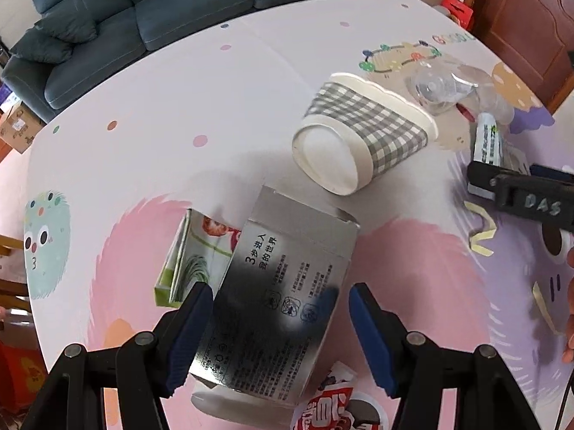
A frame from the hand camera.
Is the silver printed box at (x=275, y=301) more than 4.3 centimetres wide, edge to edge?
Yes
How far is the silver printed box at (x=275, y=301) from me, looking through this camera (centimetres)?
Roughly 12.2 centimetres from the viewpoint.
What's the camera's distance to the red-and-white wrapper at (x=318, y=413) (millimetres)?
It's 111 millimetres away.
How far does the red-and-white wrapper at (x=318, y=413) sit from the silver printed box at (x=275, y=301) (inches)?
Somewhere around 2.7 inches.
